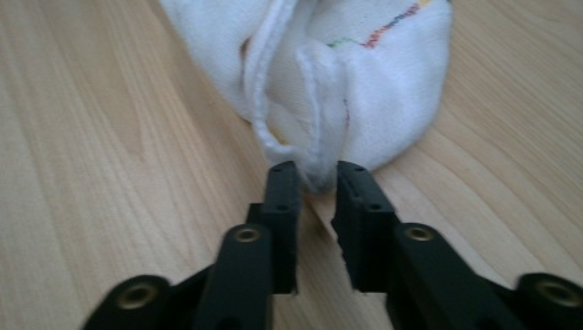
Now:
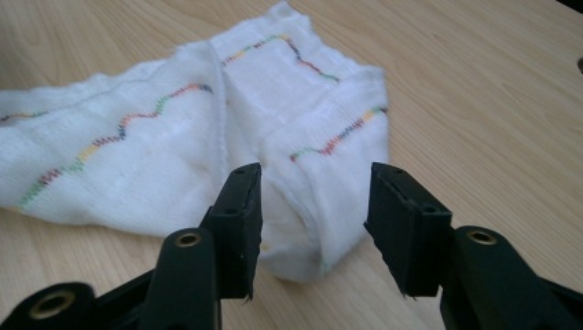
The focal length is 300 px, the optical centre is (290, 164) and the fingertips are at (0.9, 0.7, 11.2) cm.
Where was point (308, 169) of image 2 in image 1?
[346, 59]
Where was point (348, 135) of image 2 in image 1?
[398, 23]
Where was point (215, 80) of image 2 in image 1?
out of view
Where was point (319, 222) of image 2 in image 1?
[341, 128]
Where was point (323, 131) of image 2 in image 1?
[366, 20]
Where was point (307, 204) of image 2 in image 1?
[330, 103]
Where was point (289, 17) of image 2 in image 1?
out of view
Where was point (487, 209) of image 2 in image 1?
[573, 130]
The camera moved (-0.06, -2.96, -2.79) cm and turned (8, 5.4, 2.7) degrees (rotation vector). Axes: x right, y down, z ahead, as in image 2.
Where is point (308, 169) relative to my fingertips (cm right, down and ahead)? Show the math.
Same point in image 1: (346, 59)
Lens distortion: small
With the camera's turn undone = (346, 59) rotated by (-8, -5.4, -2.7) degrees = (312, 103)
Parallax in y = 103 − 169 = -66 px
Pixels from centre = 103 − 164 = -61 px
Depth = (focal length × move down − pixels from centre × move ahead) ÷ parallax = (300 × (-2.96) − (-61) × (-2.79)) ÷ (-66) = (-888 − 170.19) ÷ (-66) = -1058.19 ÷ (-66) = 16.0 cm
Right of the camera = (x − centre x) × depth ÷ focal length = (308 − 290) × 16.0 ÷ 300 = 1.0 cm
Down from the camera = (y − centre y) × depth ÷ focal length = (169 − 164) × 16.0 ÷ 300 = 0.3 cm
From the fingertips = (right, down, depth) − fingertips = (1.0, 0.3, 16.0) − (0.9, 0.7, 11.2) = (0.1, -0.4, 4.8) cm
If I closed now, would that point be between the fingertips? no
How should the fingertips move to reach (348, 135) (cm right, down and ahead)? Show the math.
Same point in image 1: (398, 23)
Lens distortion: small
With the camera's turn undone = (398, 23) rotated by (-8, -5.4, -2.7) degrees = (357, 70)
Parallax in y = 70 − 135 = -65 px
Pixels from centre = 70 − 164 = -94 px
Depth = (focal length × move down − pixels from centre × move ahead) ÷ parallax = (300 × (-2.96) − (-94) × (-2.79)) ÷ (-65) = (-888 − 262.26) ÷ (-65) = -1150.26 ÷ (-65) = 17.7 cm
Right of the camera = (x − centre x) × depth ÷ focal length = (348 − 290) × 17.7 ÷ 300 = 3.4 cm
Down from the camera = (y − centre y) × depth ÷ focal length = (135 − 164) × 17.7 ÷ 300 = -1.7 cm
From the fingertips = (right, down, depth) − fingertips = (3.4, -1.7, 17.7) − (0.9, 0.7, 11.2) = (2.5, -2.4, 6.5) cm
If I closed now, would that point be between the fingertips? no
